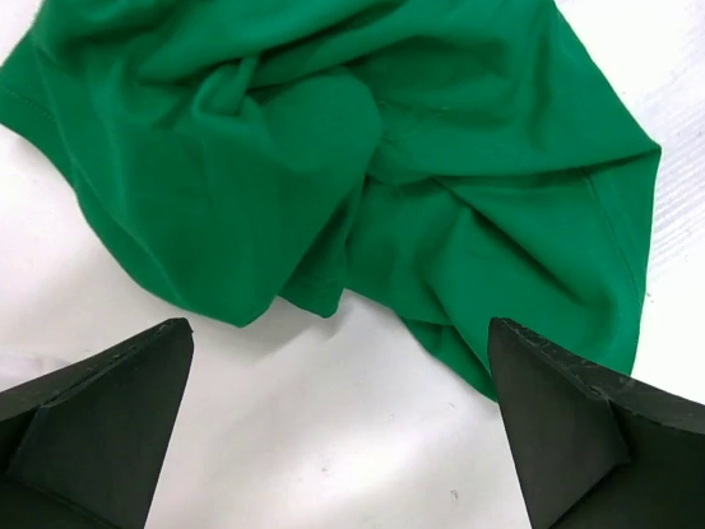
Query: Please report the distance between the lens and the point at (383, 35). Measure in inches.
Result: 7.2in
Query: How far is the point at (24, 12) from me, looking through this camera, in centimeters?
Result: 30.6cm
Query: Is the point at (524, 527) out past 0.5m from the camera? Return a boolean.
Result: False
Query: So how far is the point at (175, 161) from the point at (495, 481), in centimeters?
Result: 19.2cm
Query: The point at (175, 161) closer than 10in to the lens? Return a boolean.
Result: True
